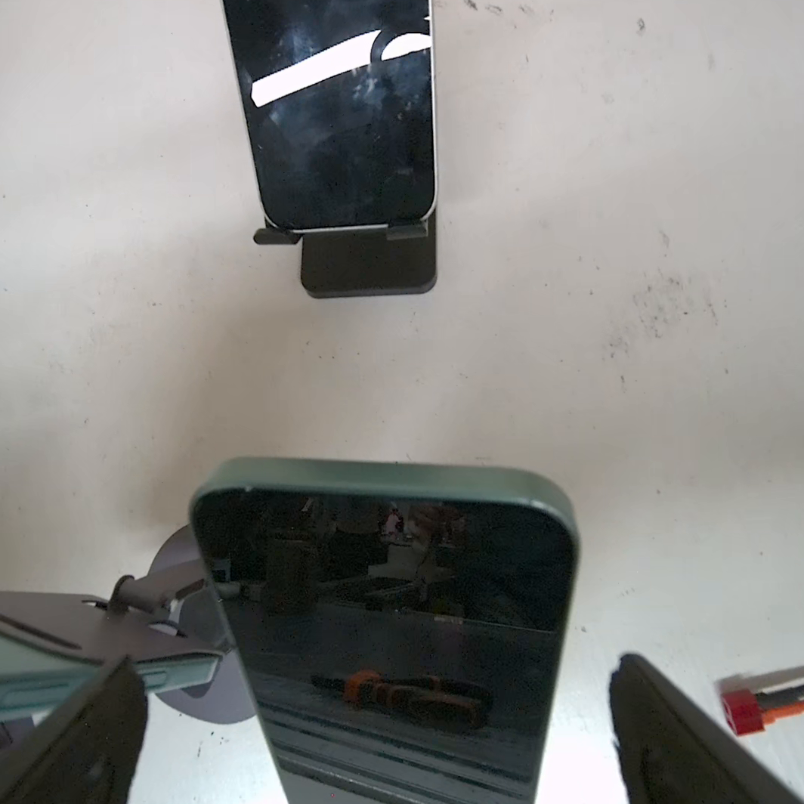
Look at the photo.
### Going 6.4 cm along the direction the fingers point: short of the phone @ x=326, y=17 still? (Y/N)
Y

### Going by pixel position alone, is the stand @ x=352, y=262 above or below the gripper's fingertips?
Above

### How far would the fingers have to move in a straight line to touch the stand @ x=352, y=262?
8.3 in

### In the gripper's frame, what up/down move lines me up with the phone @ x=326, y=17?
4.7 in up

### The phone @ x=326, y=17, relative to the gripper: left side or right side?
Left

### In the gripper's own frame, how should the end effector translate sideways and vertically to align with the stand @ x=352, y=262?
0.5 in left, then 1.0 in up

